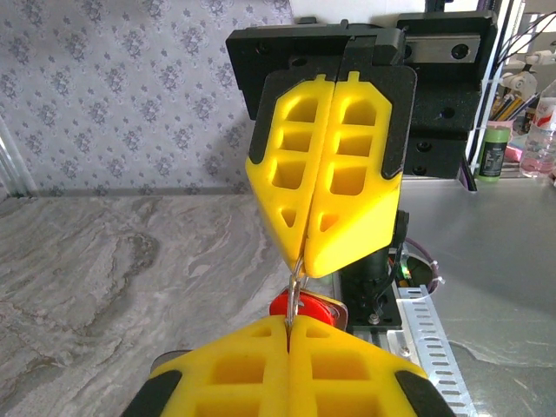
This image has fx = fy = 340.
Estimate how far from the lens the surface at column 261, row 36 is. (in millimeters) 135
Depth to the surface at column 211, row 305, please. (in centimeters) 46.8
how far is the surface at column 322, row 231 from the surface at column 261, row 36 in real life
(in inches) 3.4
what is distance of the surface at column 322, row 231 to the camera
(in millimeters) 101
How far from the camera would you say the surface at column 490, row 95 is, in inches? 24.8
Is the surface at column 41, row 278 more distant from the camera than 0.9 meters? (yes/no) No
